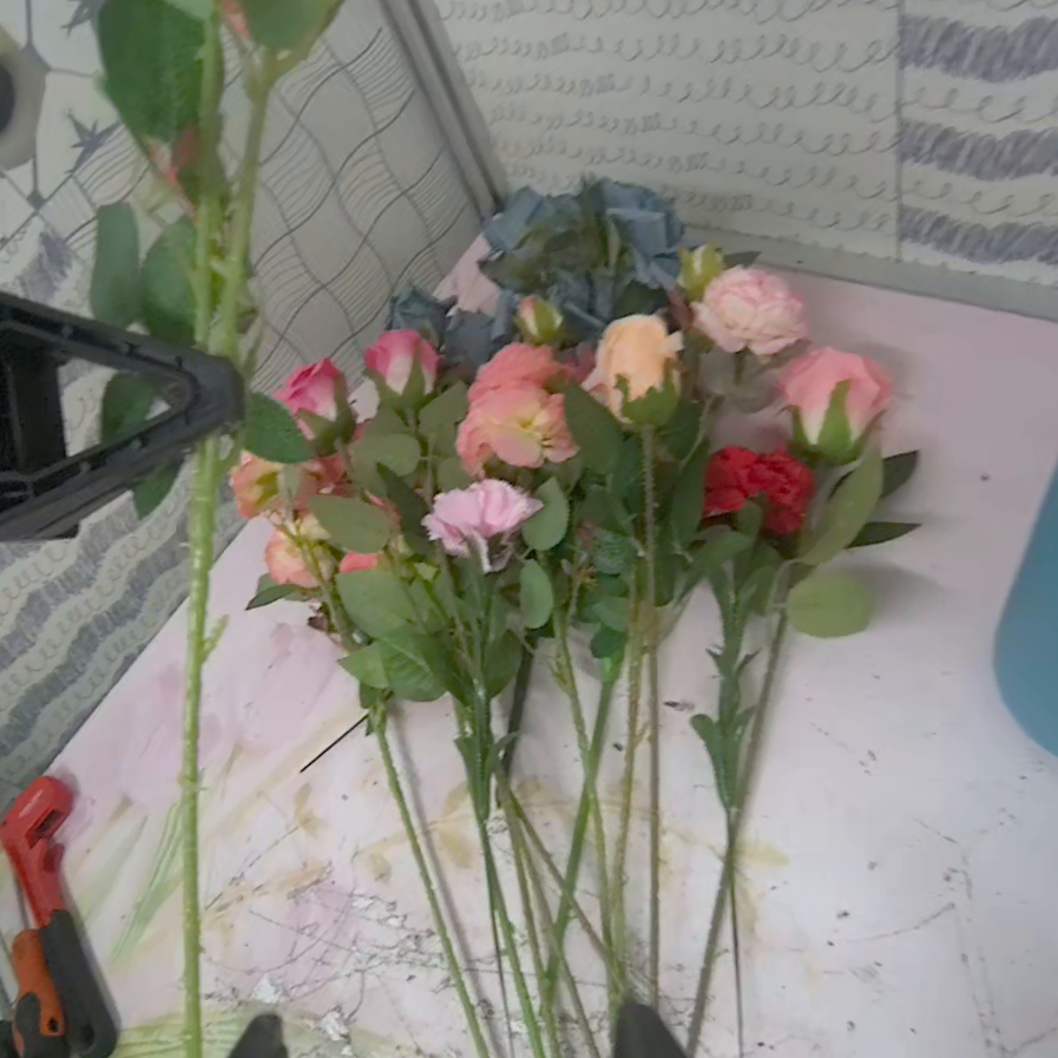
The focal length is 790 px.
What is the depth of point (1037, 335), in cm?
45.4
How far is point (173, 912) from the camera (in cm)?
52.9
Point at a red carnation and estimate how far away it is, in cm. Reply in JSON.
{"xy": [746, 477], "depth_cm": 41.6}
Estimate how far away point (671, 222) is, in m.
0.50
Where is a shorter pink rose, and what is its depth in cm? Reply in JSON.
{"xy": [753, 309], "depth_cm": 44.0}
